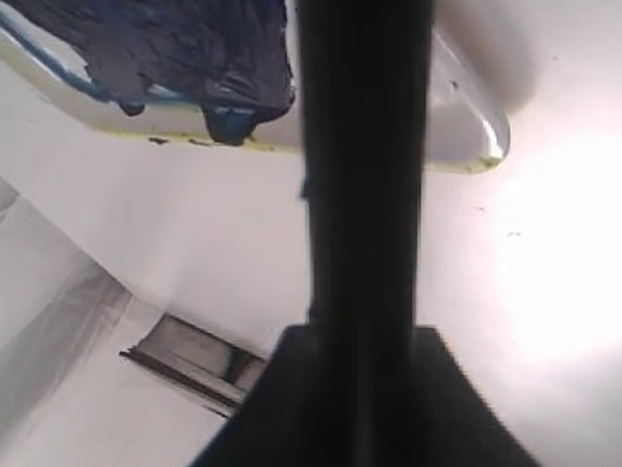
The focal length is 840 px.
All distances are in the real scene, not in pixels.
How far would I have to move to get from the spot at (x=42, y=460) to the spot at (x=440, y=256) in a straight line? Around 89.3 centimeters.
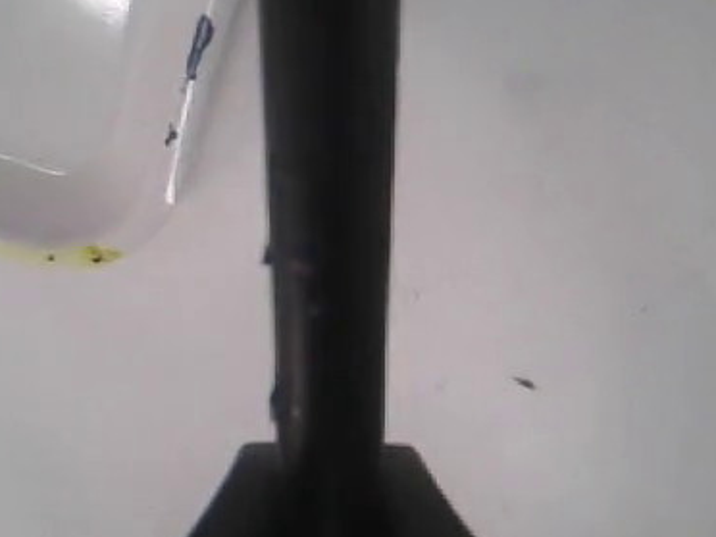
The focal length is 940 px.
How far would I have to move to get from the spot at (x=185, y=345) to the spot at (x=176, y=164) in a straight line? Around 4.8 centimeters.
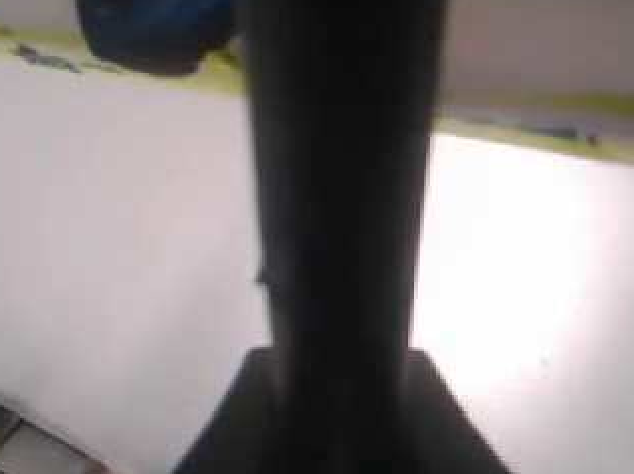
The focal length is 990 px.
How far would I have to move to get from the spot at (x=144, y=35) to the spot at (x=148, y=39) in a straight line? Around 0.1 centimeters.
